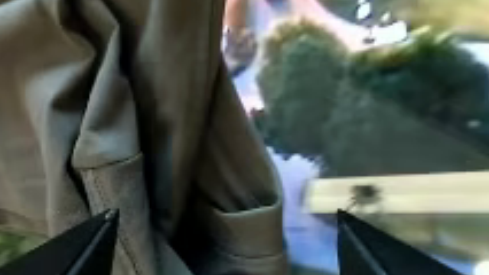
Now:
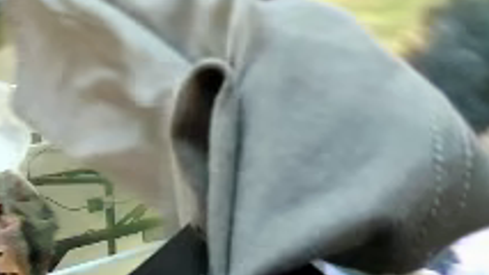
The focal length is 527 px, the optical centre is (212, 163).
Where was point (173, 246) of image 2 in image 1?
on the gripper
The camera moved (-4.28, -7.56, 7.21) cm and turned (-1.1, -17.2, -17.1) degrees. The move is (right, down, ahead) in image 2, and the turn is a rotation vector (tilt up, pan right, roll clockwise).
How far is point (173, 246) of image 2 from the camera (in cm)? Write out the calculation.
Same point in image 1: it moves with the camera, so can't triangulate
Depth by eye ≈ 13.4 cm
